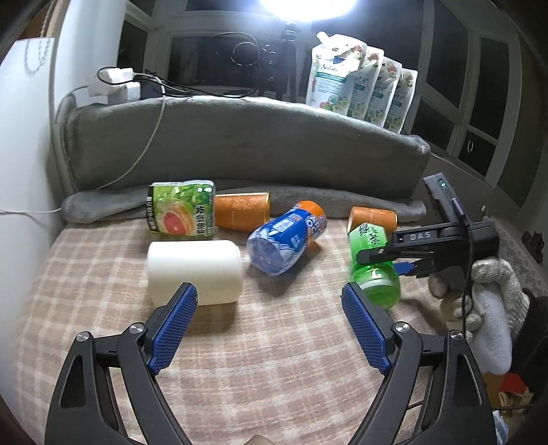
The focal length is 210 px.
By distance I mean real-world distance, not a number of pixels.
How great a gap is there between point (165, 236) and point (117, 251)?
8.0 cm

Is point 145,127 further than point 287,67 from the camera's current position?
No

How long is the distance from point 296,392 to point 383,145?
445mm

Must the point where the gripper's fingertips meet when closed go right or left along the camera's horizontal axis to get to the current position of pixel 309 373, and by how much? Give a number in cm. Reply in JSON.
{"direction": "right", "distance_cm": 3.9}

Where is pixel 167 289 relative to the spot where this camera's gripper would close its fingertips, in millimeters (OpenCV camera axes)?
(-94, 21, 41)

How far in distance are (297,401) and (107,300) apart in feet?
0.772

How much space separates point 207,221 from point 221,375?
18.6 centimetres

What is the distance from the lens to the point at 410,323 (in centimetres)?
22.4

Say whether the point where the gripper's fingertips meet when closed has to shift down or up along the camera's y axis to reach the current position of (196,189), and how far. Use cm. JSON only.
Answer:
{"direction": "up", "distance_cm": 8.4}

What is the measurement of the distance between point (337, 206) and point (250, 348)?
300 millimetres

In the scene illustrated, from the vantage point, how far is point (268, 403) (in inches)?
5.60

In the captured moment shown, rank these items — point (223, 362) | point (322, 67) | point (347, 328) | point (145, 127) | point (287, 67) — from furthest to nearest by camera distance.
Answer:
point (322, 67)
point (287, 67)
point (145, 127)
point (347, 328)
point (223, 362)

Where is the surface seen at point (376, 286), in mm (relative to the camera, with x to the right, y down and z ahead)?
(120, 66, 209)

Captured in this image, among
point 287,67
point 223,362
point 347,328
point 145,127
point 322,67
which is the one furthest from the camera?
point 322,67

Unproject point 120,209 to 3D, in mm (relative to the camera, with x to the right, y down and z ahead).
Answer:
(-250, -31, 288)

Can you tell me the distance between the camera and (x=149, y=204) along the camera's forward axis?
0.791ft

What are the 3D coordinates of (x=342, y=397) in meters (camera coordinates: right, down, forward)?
(0.071, 0.168, 0.149)

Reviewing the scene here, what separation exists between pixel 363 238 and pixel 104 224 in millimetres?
411

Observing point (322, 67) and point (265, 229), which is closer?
point (265, 229)

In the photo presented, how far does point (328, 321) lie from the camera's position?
0.225 meters

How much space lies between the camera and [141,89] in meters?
0.259

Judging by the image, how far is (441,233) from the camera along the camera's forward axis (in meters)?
0.149

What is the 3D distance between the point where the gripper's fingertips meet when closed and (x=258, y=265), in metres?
0.136

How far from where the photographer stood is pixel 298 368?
17.5cm

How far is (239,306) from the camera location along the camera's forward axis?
0.228m

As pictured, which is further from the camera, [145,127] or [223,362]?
[145,127]

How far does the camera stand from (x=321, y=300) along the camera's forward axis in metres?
0.251
